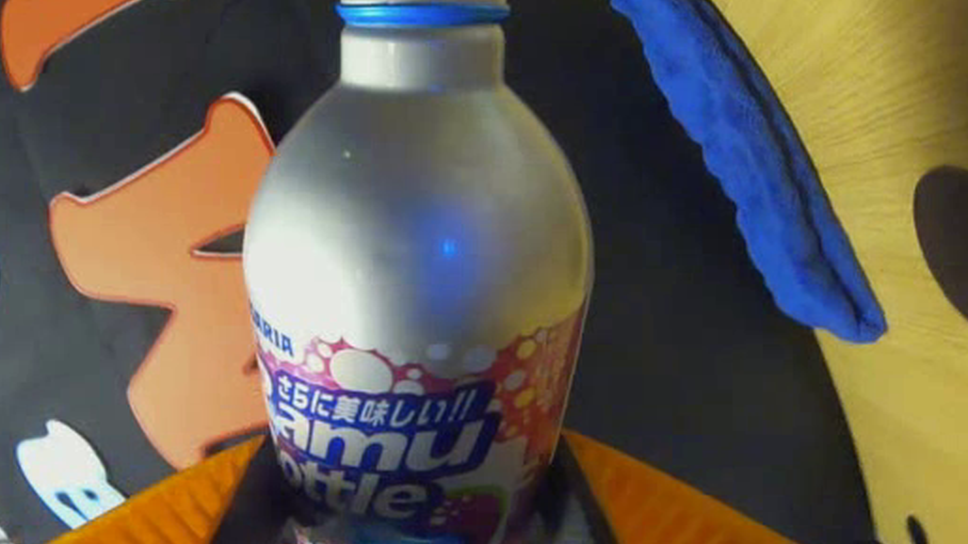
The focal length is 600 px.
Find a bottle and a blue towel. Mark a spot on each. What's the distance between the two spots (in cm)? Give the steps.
Bottle: at (413, 238), depth ≈ 7.9 cm
Blue towel: at (724, 100), depth ≈ 35.3 cm
Gap across the image ≈ 22.7 cm
Depth gap = 35.3 - 7.9 = 27.4 cm
Straight-line distance = sqrt(gap across the image^2 + depth gap^2) = sqrt(22.7^2 + 27.4^2) = 35.6 cm
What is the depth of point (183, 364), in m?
0.568
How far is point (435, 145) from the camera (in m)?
0.083
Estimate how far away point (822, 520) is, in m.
0.423
